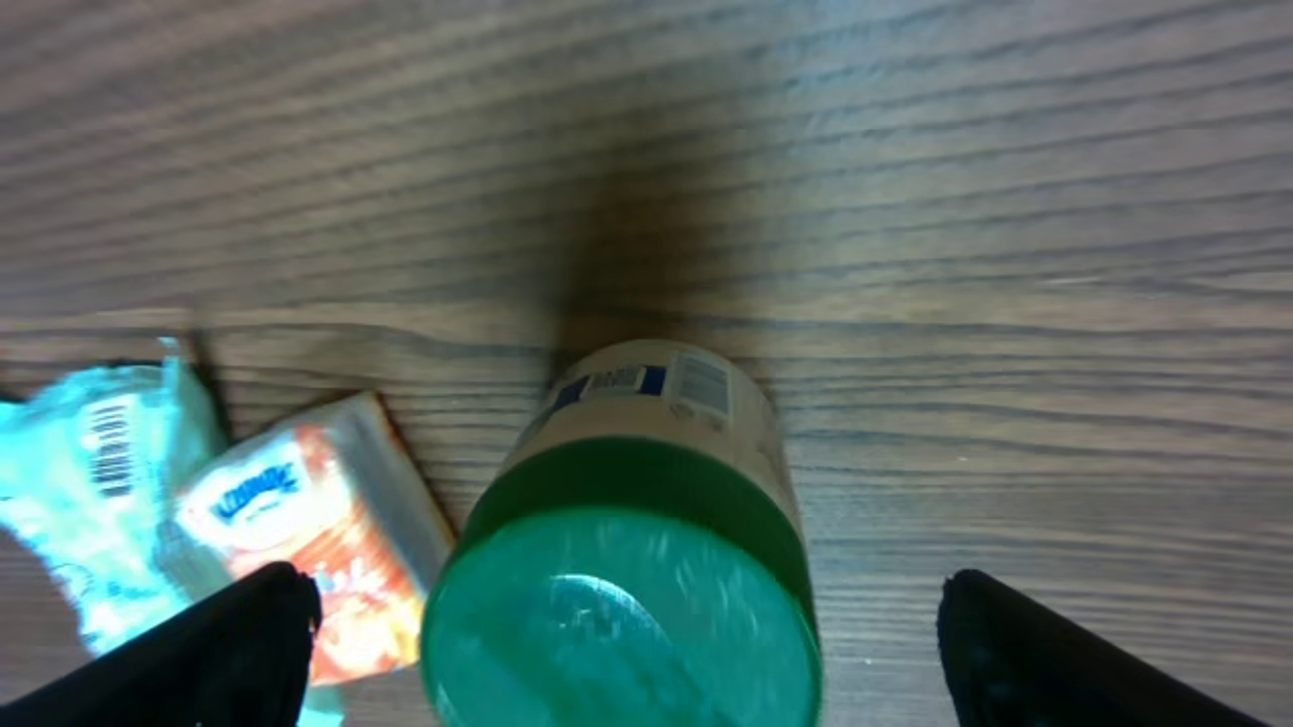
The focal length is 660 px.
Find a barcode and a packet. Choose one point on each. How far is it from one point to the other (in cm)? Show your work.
Barcode: at (702, 380), depth: about 14.4 cm
Packet: at (312, 497), depth: about 16.3 cm
Difference across the image: about 10.0 cm
Depth difference = 16.3 - 14.4 = 1.9 cm
Straight-line distance = sqrt(difference across the image^2 + depth difference^2) = sqrt(10.0^2 + 1.9^2) = 10.2 cm
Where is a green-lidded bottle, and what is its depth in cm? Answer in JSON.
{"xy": [621, 602], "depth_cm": 9.2}
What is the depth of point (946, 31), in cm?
14.3
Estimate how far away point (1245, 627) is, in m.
0.183
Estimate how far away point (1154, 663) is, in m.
0.190
